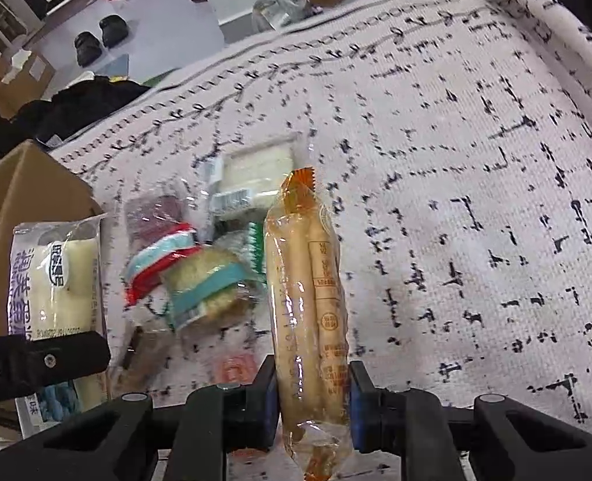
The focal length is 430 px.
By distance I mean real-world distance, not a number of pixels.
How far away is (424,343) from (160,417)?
0.494 ft

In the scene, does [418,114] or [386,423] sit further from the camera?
[418,114]

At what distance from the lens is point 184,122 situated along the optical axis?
1.181ft

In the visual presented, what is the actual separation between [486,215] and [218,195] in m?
0.158

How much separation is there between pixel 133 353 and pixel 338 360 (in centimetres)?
16.3

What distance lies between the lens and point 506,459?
0.201 feet

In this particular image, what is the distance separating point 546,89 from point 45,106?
1.572 metres

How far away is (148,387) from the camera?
9.85 inches

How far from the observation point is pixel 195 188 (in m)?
0.319

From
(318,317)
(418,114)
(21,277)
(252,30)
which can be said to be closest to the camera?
(318,317)

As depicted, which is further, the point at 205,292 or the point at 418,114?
the point at 418,114

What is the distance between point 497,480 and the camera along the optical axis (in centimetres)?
6.3

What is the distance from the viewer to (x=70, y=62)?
5.709 ft

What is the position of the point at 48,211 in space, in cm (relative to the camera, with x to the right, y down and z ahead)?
(-17.7, -2.2, 27.4)

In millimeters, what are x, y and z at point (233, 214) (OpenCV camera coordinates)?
(-38, -16, 261)

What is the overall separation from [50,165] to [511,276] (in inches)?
12.32

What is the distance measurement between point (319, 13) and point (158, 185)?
0.962 metres

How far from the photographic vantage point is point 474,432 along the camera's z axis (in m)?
0.080

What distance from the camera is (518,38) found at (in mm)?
266

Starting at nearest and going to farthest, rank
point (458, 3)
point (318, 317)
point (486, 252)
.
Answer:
1. point (318, 317)
2. point (486, 252)
3. point (458, 3)

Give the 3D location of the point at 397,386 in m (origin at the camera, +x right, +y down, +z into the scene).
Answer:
(0.049, 0.071, 0.198)

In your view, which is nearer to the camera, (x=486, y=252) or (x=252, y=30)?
(x=486, y=252)

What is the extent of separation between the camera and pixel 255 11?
1085mm
